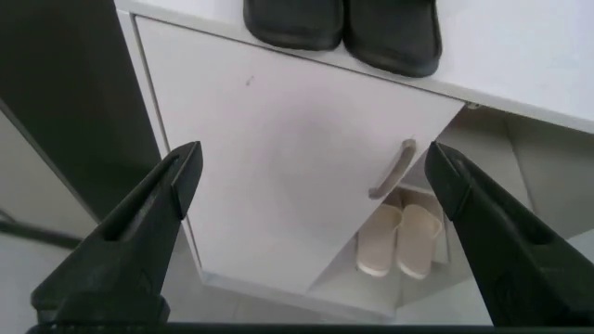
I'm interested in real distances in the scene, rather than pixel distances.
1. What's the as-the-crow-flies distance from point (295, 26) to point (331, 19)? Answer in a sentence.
Measured point to point, point (295, 26) and point (331, 19) are 1.3 inches apart.
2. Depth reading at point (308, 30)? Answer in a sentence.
Point (308, 30) appears at a camera distance of 9.6 inches.
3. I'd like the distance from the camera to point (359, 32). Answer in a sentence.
Point (359, 32) has a depth from the camera of 9.9 inches.
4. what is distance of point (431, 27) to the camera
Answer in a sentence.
Point (431, 27) appears at a camera distance of 10.3 inches.
